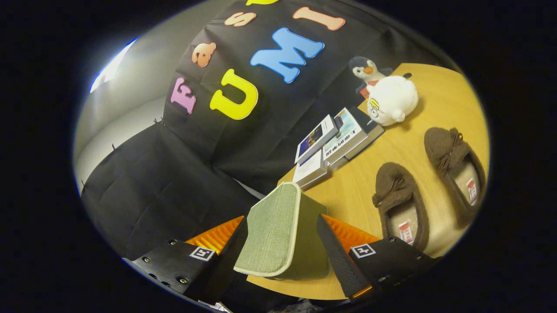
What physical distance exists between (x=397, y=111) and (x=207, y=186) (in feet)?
3.882

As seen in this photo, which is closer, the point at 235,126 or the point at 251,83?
the point at 251,83

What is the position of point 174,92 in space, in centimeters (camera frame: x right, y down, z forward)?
(-90.9, -67.3, 79.2)

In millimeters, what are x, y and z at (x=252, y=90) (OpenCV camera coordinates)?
(-174, -483, 726)

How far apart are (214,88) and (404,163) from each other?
105.6 centimetres

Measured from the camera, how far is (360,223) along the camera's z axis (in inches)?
10.42

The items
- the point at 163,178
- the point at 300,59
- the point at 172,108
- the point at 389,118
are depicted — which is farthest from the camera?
the point at 172,108

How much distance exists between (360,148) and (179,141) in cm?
132.8

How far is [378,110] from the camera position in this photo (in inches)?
12.66

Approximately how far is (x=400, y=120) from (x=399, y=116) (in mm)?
12

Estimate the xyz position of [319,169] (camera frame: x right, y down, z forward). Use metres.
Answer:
(0.124, 0.030, 0.465)

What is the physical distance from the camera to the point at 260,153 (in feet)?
3.270

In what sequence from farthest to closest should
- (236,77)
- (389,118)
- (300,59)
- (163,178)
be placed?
(163,178)
(236,77)
(300,59)
(389,118)

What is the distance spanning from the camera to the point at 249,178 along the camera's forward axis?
116.8 centimetres

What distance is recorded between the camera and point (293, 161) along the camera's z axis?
3.208ft

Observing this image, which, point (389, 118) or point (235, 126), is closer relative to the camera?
point (389, 118)

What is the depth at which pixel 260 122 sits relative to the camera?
851 millimetres

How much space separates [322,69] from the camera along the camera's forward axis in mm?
575

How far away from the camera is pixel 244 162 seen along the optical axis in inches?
42.54

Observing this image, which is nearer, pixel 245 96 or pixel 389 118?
pixel 389 118

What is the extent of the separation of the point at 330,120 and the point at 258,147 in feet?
1.855

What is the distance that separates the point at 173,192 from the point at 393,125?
48.95 inches

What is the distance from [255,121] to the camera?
854 mm
